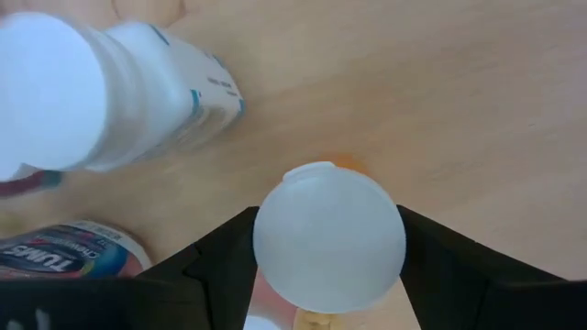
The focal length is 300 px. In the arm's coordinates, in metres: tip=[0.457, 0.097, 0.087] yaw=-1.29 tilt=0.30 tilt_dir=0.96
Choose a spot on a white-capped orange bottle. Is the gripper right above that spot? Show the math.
White-capped orange bottle: at (327, 233)
Where the gripper would land: (323, 219)
Error right in the image ≈ 0.005 m
Error up in the image ≈ 0.005 m (measured parallel to the ground, though from here the point appears below the landing spot)
Image right, in the arm's axes = (cos(yaw), sin(yaw)) = (cos(-1.29), sin(-1.29)) = (0.277, -0.961)
Image up, in the arm's axes = (-sin(yaw), cos(yaw)) = (0.961, 0.277)
Move = error right · image right + error up · image up = 0.005 · (0.277, -0.961) + 0.005 · (0.961, 0.277) = (0.006, -0.003) m
Goal = tip + move = (0.457, 0.097) + (0.006, -0.003) = (0.463, 0.094) m
Distance to move = √(0.006² + (-0.003)²) = 0.007 m
Lined up (within 0.02 m)? 0.007 < 0.02, so yes
